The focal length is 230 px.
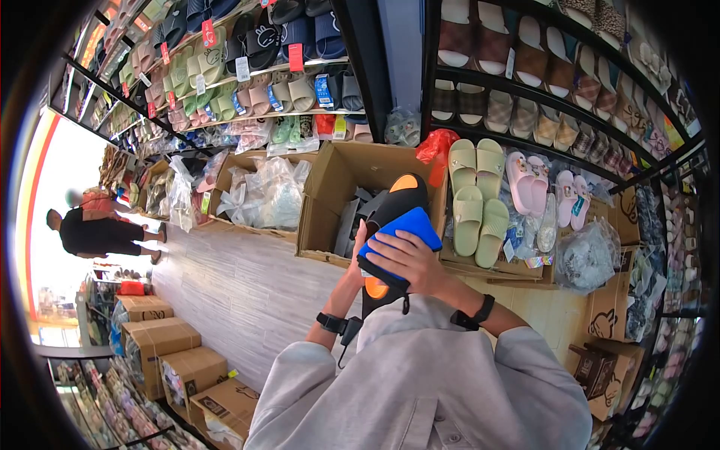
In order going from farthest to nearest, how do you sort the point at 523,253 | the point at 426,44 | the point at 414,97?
the point at 414,97
the point at 523,253
the point at 426,44

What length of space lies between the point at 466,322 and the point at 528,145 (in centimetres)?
72.5

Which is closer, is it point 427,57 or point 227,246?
point 427,57

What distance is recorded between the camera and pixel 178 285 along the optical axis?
6.379 feet

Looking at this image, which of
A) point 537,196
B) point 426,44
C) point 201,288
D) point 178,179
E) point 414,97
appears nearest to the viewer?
point 426,44

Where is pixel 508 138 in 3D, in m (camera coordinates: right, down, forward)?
(0.533, -0.341, 0.683)

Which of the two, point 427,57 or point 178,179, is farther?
point 178,179

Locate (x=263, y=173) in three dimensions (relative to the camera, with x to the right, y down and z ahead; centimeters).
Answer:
(-56.8, -32.4, 117.6)

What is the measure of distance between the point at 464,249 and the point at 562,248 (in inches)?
20.50

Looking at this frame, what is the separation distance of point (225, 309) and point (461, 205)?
210.9cm

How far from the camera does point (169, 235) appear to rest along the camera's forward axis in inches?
83.41

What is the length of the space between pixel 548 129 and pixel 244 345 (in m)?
2.533

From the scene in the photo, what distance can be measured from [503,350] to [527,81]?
0.669 m

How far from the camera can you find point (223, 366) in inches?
62.74

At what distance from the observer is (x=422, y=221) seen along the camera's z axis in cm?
40.8

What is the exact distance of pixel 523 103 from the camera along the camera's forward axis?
0.554m

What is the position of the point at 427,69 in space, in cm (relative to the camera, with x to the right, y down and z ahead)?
(15.8, -40.7, 46.3)

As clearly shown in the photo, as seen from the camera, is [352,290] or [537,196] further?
[537,196]

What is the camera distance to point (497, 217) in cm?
66.4

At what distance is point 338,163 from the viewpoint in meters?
1.021

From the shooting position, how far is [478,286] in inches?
57.43

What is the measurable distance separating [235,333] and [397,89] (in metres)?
2.213

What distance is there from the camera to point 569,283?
667mm
